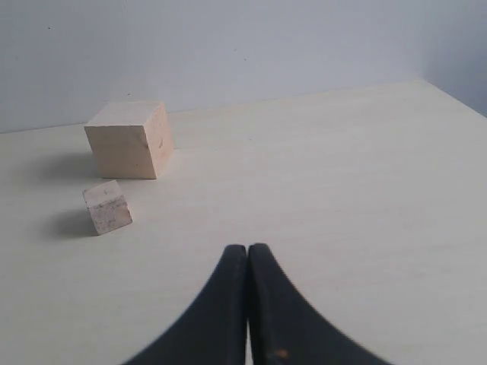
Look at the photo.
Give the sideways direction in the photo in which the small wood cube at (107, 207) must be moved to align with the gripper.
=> right
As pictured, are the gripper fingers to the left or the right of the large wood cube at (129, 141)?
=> right
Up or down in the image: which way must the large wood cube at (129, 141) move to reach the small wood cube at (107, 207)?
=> down
